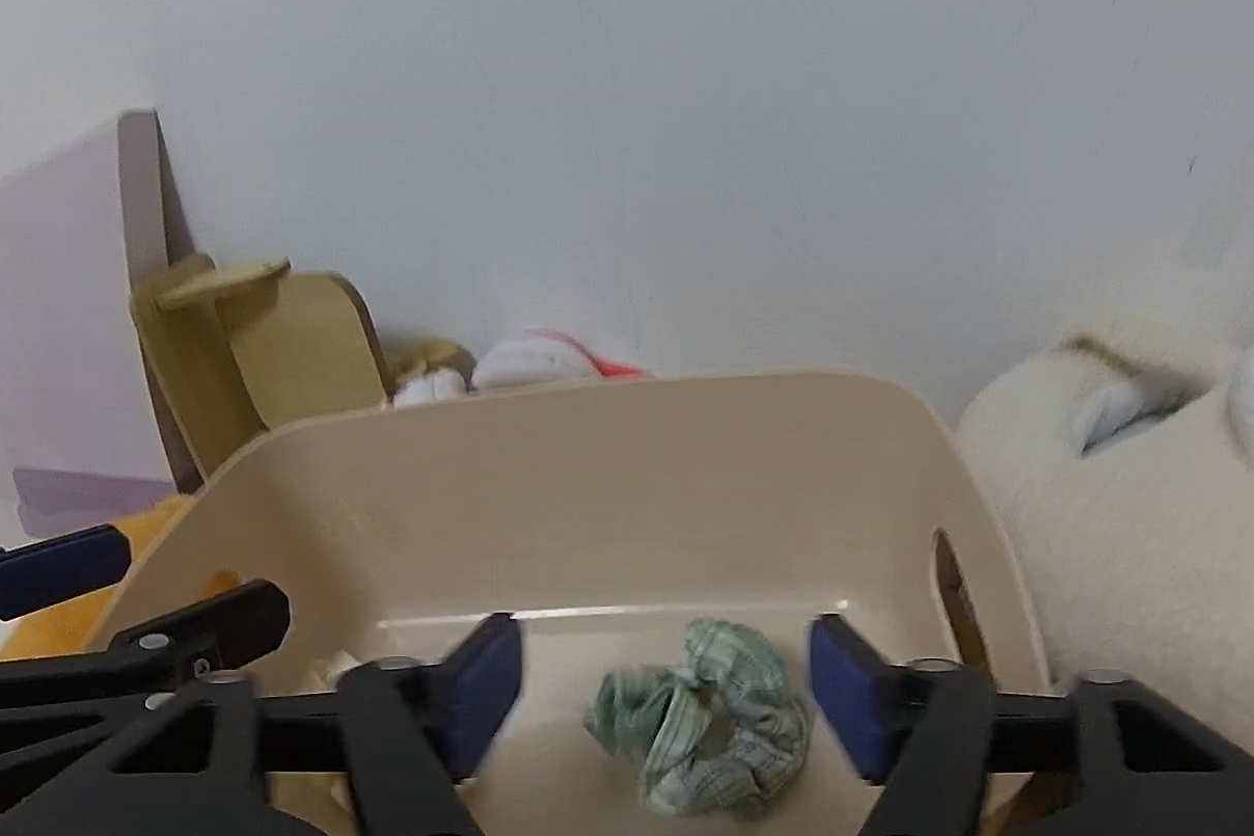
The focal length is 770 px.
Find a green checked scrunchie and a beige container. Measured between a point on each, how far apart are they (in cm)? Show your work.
Green checked scrunchie: at (729, 701), depth ≈ 27.3 cm
Beige container: at (614, 513), depth ≈ 33.7 cm
Difference across the image ≈ 8.0 cm
Depth difference = 33.7 − 27.3 = 6.4 cm
Total distance = √(difference across the image² + depth difference²) = √(8.0² + 6.4²) = 10.2 cm
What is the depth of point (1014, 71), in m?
0.336
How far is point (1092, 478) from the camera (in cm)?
24.6
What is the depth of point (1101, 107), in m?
0.332
